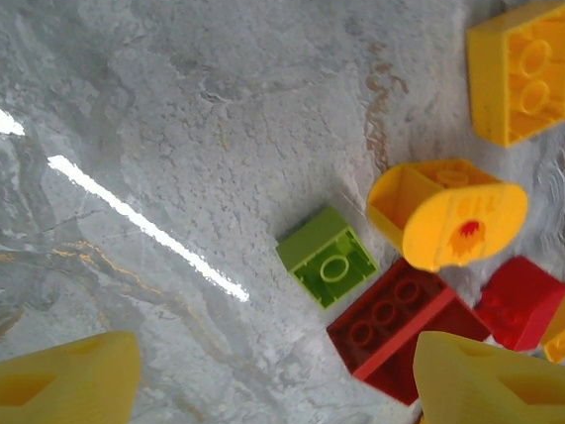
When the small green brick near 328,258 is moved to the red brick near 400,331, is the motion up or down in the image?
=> down
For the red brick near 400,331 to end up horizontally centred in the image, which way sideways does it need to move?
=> left
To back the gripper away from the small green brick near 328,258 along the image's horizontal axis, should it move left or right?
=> left
